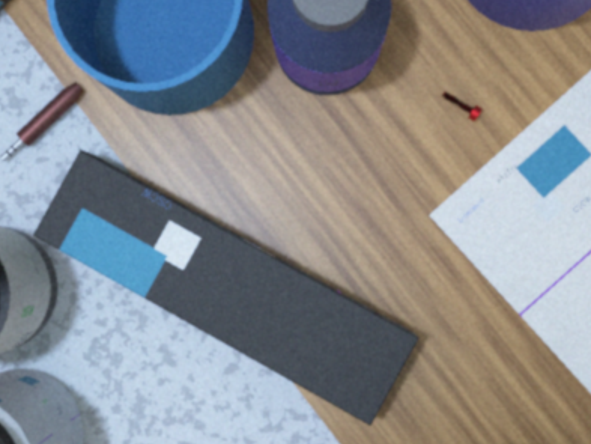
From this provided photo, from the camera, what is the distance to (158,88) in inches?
16.75

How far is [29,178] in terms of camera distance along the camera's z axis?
1.676 feet

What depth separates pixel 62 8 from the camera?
0.442m

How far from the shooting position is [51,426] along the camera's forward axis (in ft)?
1.482

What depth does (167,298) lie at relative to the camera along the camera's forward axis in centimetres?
47.2

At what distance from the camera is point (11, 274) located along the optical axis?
435mm

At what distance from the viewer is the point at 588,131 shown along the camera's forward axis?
1.657 ft

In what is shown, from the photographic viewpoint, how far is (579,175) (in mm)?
505
